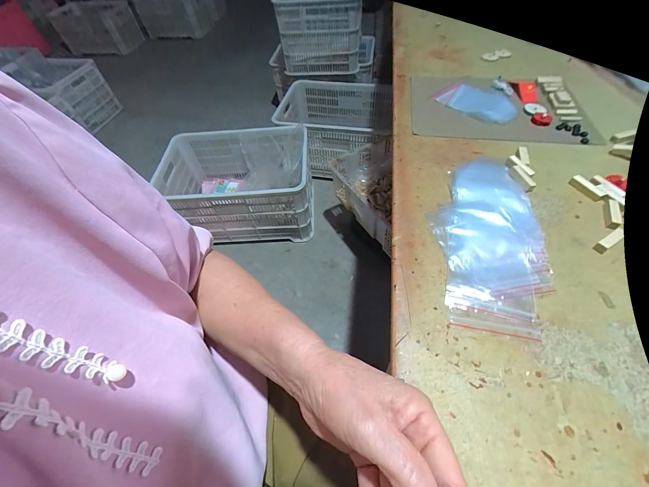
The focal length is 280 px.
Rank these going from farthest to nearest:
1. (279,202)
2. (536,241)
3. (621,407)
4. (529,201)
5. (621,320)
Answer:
(279,202) → (529,201) → (536,241) → (621,320) → (621,407)

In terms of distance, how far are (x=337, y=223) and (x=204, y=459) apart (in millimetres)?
1214

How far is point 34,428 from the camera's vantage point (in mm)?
124

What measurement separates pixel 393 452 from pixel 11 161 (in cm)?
25.1

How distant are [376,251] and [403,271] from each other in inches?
35.25

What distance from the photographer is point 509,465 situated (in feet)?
0.683

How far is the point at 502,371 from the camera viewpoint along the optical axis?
0.246 metres

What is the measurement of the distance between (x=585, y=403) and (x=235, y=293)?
0.321 m

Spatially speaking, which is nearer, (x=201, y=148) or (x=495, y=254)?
(x=495, y=254)

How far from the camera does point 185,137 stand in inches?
50.63

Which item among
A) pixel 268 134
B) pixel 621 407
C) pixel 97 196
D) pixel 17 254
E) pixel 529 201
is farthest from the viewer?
pixel 268 134

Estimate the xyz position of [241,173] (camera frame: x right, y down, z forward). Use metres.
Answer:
(-0.412, -0.349, 1.392)

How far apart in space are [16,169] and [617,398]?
1.452 ft

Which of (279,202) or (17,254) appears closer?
(17,254)

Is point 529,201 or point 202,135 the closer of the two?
point 529,201

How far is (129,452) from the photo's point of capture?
0.174 m

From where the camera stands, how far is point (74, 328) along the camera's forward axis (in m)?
0.159

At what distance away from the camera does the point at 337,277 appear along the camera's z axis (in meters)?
1.184

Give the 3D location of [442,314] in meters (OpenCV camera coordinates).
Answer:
(0.119, 0.071, 0.279)

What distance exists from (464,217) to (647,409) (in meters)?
0.222

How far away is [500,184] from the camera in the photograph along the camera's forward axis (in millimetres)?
375

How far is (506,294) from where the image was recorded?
0.937 feet

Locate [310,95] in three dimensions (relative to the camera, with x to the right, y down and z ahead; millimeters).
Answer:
(-80, -886, 1667)
